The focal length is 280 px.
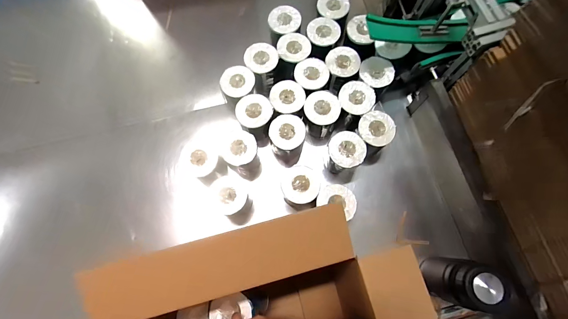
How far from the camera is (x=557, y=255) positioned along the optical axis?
527 mm

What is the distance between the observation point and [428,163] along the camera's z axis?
2.579 ft

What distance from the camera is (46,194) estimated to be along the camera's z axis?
84.9cm

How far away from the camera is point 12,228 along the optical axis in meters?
0.836

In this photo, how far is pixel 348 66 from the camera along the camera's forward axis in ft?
2.476

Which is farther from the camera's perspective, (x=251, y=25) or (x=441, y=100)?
(x=251, y=25)

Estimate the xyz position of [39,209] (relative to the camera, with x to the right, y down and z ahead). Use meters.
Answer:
(-0.730, 0.149, 0.848)

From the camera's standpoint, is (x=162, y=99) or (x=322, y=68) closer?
(x=322, y=68)

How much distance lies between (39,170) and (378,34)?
39.97 inches

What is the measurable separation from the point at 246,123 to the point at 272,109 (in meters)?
0.078

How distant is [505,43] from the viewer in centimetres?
57.0

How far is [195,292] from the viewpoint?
413mm

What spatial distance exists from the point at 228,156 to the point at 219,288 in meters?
0.347

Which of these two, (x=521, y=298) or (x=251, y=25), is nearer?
(x=521, y=298)

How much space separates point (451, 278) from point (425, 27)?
1.904 ft

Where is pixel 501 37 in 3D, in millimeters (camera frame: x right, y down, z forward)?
(428, -240, 559)

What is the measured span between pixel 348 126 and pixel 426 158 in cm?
23.2

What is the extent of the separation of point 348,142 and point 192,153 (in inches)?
15.31

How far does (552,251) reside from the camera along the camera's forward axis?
0.534 m

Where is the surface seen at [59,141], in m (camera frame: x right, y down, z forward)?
(-0.671, -0.053, 0.847)

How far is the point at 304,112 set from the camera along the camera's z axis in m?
0.729
